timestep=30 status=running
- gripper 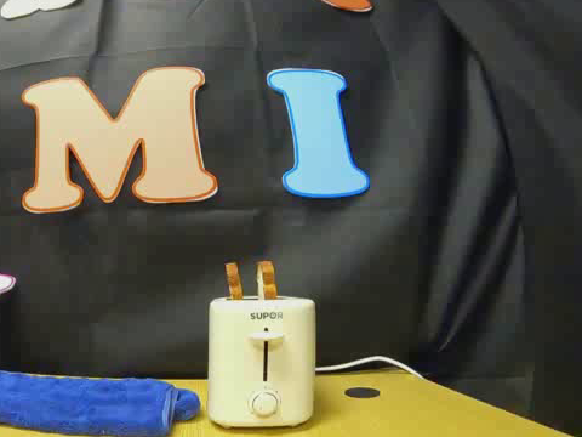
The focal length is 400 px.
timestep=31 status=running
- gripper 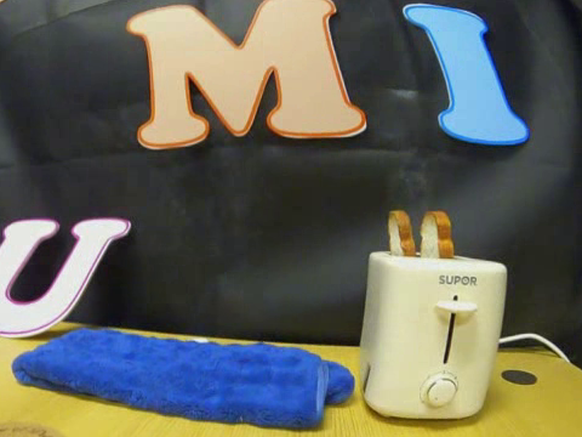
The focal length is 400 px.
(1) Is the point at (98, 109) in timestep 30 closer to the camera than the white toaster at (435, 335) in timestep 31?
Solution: no
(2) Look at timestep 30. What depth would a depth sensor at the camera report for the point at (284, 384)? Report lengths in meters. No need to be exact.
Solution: 0.41 metres
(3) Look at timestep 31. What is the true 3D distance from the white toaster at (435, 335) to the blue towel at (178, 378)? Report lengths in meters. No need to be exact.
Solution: 0.27 metres
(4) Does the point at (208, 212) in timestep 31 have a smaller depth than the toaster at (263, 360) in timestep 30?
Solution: no
